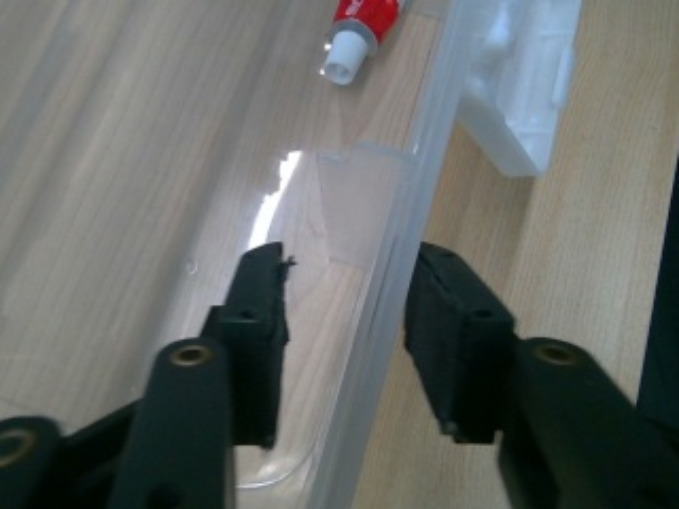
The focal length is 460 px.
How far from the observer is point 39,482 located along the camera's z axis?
0.161 ft

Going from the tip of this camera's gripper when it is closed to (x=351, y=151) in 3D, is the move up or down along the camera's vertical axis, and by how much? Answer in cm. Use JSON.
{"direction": "up", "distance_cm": 5.1}

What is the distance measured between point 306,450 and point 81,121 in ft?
0.566

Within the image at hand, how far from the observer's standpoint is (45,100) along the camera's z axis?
0.203m

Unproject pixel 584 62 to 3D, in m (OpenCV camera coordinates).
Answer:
(0.104, -0.082, 0.206)

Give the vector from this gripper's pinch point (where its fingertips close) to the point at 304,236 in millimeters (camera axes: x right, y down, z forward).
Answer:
(-14, -15, 73)

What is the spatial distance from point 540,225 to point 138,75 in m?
0.187

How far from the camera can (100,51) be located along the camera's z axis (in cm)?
20.9

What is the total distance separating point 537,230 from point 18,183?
0.731 feet

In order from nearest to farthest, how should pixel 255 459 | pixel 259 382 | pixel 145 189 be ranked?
1. pixel 259 382
2. pixel 255 459
3. pixel 145 189

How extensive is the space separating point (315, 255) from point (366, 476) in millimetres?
84

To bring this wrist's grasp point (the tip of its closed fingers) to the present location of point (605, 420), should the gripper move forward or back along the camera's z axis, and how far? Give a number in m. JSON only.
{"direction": "back", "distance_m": 0.054}

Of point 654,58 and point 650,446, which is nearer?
point 650,446

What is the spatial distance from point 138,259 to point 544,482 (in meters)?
0.166

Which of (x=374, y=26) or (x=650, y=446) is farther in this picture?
(x=374, y=26)

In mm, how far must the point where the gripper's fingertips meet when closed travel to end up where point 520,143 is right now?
69

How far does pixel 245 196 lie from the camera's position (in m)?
0.191

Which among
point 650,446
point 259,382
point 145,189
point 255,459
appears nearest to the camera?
point 650,446

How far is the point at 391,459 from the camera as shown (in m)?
0.168

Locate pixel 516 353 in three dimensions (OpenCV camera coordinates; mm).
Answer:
(28, 16, 75)

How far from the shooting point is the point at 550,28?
0.145 metres

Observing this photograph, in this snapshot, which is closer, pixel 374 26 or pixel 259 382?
pixel 259 382

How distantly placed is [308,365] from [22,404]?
0.379 ft

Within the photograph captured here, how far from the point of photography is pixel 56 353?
176 mm

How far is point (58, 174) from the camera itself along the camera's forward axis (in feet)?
0.637

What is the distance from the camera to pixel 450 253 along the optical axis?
0.331 feet

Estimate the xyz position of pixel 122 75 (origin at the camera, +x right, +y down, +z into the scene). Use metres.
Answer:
(-0.101, -0.084, 0.205)
